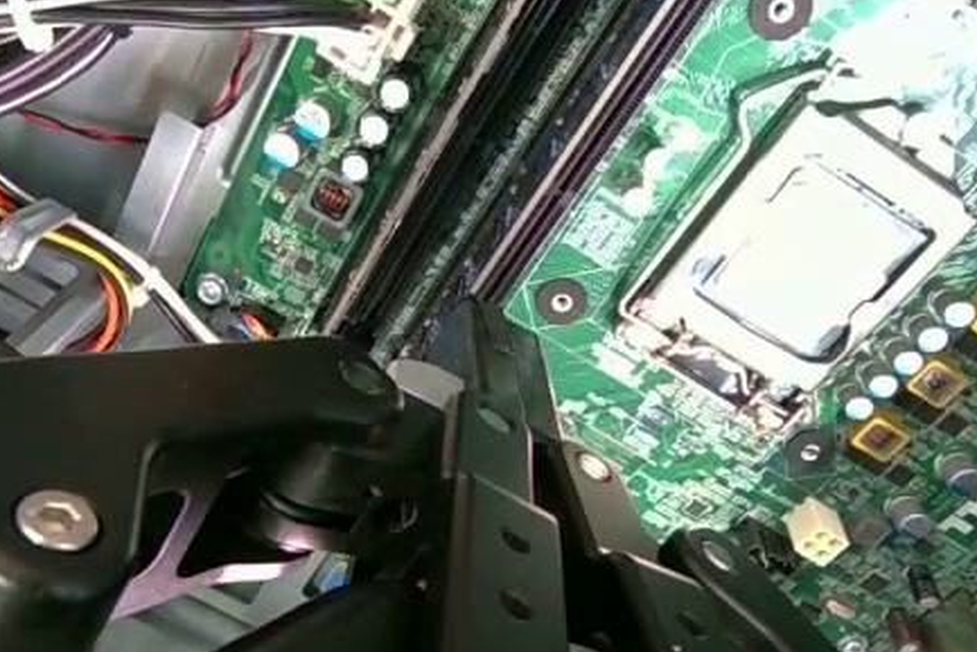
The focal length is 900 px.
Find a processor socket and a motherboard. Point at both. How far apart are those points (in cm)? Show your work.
Processor socket: at (824, 222), depth ≈ 18.9 cm
Motherboard: at (831, 298), depth ≈ 19.8 cm
Offset in the image plane ≈ 1.6 cm
Depth offset = 19.8 − 18.9 = 0.9 cm
Straight-line distance = √(offset in the image plane² + depth offset²) = √(1.6² + 0.9²) = 1.8 cm
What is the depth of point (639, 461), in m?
0.234
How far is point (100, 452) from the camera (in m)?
0.082
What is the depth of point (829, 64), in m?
0.177
